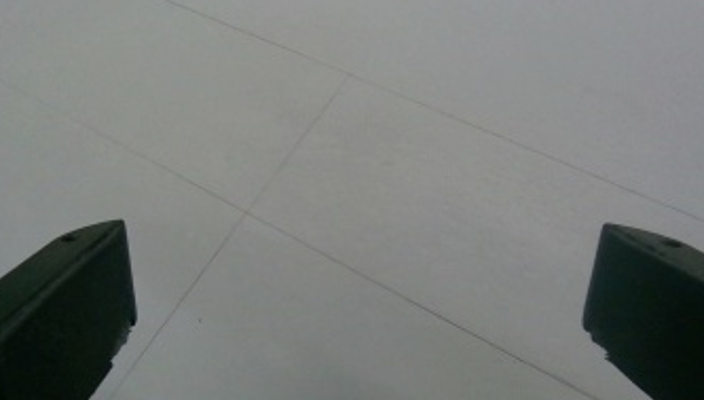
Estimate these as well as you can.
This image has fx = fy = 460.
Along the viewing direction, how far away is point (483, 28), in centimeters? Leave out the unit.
26
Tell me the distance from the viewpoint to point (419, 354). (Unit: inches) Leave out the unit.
7
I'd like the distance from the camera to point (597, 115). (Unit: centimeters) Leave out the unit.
23
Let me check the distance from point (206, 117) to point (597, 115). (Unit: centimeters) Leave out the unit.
19
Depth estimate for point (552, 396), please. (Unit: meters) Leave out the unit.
0.17
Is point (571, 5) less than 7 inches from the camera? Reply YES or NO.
NO.
